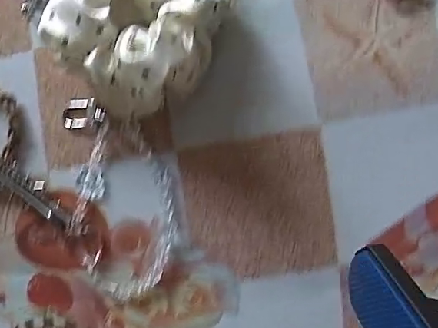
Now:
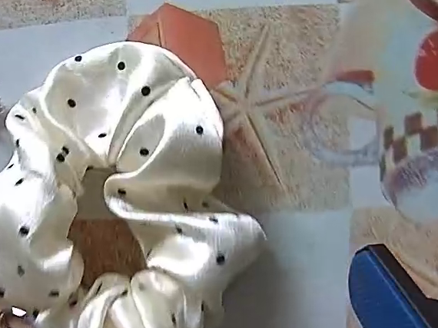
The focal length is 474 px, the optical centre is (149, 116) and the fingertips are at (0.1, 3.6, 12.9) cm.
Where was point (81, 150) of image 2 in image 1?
out of view
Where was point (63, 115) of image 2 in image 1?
out of view
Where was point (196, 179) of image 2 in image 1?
out of view
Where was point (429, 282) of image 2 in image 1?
[362, 34]
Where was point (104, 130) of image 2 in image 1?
out of view
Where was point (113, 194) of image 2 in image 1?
out of view
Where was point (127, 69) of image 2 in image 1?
out of view
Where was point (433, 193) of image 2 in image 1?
out of view
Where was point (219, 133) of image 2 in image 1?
out of view
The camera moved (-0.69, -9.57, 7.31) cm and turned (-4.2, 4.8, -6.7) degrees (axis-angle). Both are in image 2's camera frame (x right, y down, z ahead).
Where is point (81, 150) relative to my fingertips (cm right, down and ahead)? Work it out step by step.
Same point in image 1: out of view, so can't triangulate
Depth by eye ≈ 12.6 cm
Right of the camera = (x - centre x) × depth / focal length = (81 - 149) × 12.6 / 474 = -1.8 cm
Down from the camera = (y - centre y) × depth / focal length = (150 - 116) × 12.6 / 474 = 0.9 cm
From the fingertips = (right, down, depth) - fingertips = (-1.8, 0.9, 12.6) - (0.1, 3.6, 12.9) = (-1.9, -2.7, -0.3) cm
Would the fingertips close on that exact spot? no
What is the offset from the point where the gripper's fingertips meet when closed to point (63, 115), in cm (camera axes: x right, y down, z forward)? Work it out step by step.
Same point in image 1: out of view, so can't triangulate
Depth by eye ≈ 13.3 cm
Right of the camera = (x - centre x) × depth / focal length = (63 - 149) × 13.3 / 474 = -2.4 cm
Down from the camera = (y - centre y) × depth / focal length = (115 - 116) × 13.3 / 474 = 0.0 cm
From the fingertips = (right, down, depth) - fingertips = (-2.4, 0.0, 13.3) - (0.1, 3.6, 12.9) = (-2.5, -3.6, 0.4) cm
Would the fingertips close on that exact spot? no
